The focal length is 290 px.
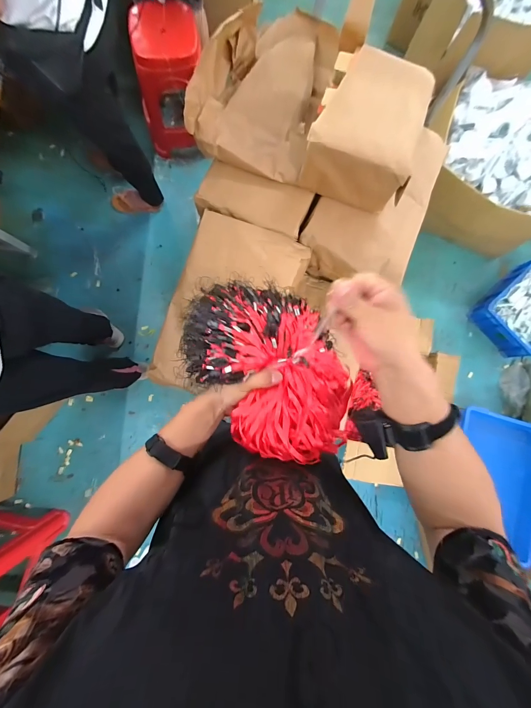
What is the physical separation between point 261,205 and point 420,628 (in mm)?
1016

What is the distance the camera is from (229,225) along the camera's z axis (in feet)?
3.11

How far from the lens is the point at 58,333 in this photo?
40.07 inches

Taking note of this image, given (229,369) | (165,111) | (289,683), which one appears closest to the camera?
(289,683)

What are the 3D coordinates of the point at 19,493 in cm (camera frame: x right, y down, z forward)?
(-117.4, 66.6, 136.9)

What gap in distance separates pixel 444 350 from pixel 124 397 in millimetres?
1783

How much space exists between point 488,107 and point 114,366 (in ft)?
6.41

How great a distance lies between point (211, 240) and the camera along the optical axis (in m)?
0.94

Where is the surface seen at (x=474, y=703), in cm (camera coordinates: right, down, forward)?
(12.9, 21.5, 17.7)

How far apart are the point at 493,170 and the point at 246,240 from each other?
1.17m

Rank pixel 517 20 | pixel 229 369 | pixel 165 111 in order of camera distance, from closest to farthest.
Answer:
pixel 229 369, pixel 517 20, pixel 165 111

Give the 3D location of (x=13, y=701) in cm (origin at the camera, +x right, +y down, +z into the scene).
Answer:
(-15.1, 20.9, 17.3)

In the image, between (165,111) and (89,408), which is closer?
(89,408)

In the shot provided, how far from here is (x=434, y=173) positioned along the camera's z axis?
3.282 ft

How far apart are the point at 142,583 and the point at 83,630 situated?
4.4 cm

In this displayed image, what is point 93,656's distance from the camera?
0.19 m

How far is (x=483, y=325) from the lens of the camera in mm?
1607

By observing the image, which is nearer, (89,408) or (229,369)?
(229,369)

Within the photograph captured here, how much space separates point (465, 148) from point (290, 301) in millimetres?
1395

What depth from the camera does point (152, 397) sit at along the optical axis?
1.49 meters

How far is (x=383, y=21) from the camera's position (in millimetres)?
1704

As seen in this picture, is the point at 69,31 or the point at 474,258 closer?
the point at 69,31

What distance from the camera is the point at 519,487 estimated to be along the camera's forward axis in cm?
126.5
